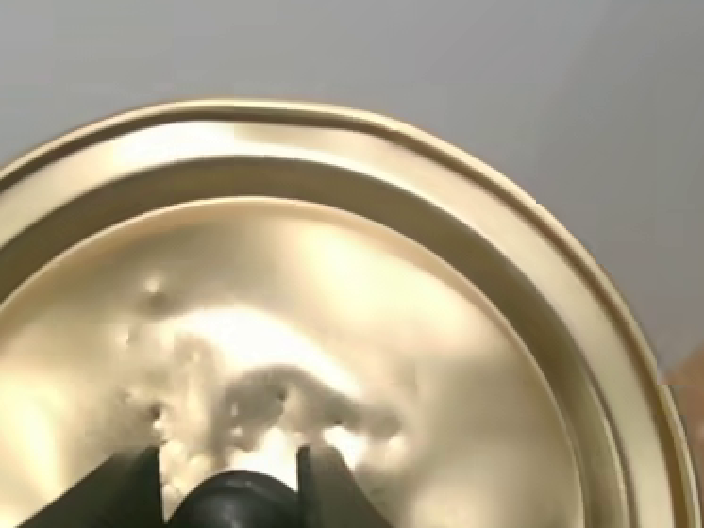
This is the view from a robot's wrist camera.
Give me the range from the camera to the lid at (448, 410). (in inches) Somewhere near 5.8 in.
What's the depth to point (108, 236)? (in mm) The camera is 151 mm from point (108, 236).
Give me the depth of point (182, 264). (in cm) 15.1 cm.
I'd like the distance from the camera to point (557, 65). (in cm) Its depth is about 43.9 cm.
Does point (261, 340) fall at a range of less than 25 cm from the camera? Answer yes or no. Yes.
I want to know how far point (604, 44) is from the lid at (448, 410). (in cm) 36.5 cm
